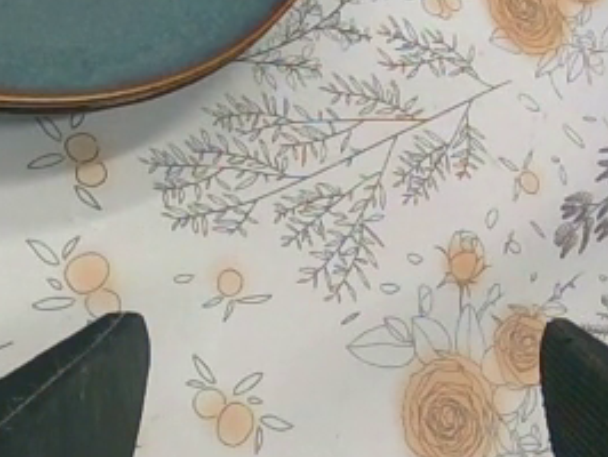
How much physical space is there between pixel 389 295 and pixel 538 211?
0.258 feet

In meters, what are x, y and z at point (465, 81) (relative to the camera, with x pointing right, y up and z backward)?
(0.061, 0.056, -0.338)

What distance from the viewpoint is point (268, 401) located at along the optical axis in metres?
0.269

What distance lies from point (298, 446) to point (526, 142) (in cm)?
15.2

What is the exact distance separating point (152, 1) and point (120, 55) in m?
0.024

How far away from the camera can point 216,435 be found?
25.9 centimetres

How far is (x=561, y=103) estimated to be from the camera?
14.13 inches

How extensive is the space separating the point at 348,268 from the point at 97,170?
0.086 m

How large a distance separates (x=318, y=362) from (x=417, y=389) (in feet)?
0.122

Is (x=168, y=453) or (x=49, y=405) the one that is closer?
(x=49, y=405)

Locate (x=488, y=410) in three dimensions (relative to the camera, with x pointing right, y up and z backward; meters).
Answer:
(0.063, -0.062, -0.305)

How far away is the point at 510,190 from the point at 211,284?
0.128m

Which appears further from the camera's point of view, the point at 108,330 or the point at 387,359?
the point at 387,359

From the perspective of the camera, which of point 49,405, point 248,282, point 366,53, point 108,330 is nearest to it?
point 49,405

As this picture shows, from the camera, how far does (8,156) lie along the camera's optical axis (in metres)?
0.252

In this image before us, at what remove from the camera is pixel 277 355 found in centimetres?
27.4

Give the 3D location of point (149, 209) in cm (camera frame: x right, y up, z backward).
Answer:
(-4.5, 0.6, -26.7)

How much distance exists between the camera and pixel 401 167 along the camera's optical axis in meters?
0.313

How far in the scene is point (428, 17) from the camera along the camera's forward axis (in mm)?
337

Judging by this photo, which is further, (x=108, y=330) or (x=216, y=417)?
(x=216, y=417)

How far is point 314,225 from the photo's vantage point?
0.956 feet

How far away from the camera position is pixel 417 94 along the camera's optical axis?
0.325m

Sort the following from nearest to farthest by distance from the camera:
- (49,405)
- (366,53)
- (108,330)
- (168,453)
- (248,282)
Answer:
(49,405) < (108,330) < (168,453) < (248,282) < (366,53)
